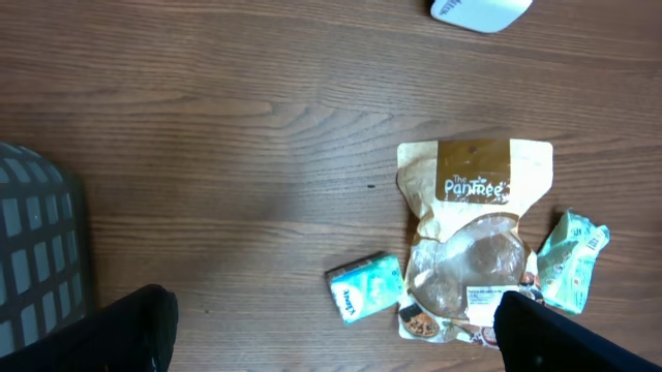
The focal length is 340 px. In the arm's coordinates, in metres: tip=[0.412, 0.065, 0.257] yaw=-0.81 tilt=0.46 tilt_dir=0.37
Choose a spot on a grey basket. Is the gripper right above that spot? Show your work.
Grey basket: at (44, 261)
Spot straight below the gripper: (285, 209)
Gap right in the image ≈ -0.173 m
Gap up in the image ≈ -0.027 m
Image right, in the arm's axes = (cos(yaw), sin(yaw)) = (cos(-0.81), sin(-0.81)) = (0.689, -0.724)
Image up, in the arm's axes = (-sin(yaw), cos(yaw)) = (0.724, 0.689)
Move = gap right × image right + gap up × image up = -0.173 × (0.689, -0.724) + (-0.027) × (0.724, 0.689) = (-0.139, 0.107) m
Goal = tip + move = (0.412, 0.065) + (-0.139, 0.107) = (0.273, 0.172) m
Distance to move = √((-0.139)² + 0.107²) = 0.175 m
Lined up (within 0.02 m)? 0.175 ≥ 0.02, so no
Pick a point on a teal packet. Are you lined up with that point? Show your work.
Teal packet: at (577, 239)
Spot straight below the gripper: (285, 209)
Gap right in the image ≈ 0.343 m
Gap up in the image ≈ -0.035 m
Image right, in the arm's axes = (cos(yaw), sin(yaw)) = (cos(-0.81), sin(-0.81)) = (0.689, -0.724)
Image up, in the arm's axes = (-sin(yaw), cos(yaw)) = (0.724, 0.689)
Move = gap right × image right + gap up × image up = 0.343 × (0.689, -0.724) + (-0.035) × (0.724, 0.689) = (0.211, -0.272) m
Goal = tip + move = (0.412, 0.065) + (0.211, -0.272) = (0.623, -0.207) m
Distance to move = √(0.211² + (-0.272)²) = 0.344 m
Lined up (within 0.02 m)? 0.344 ≥ 0.02, so no
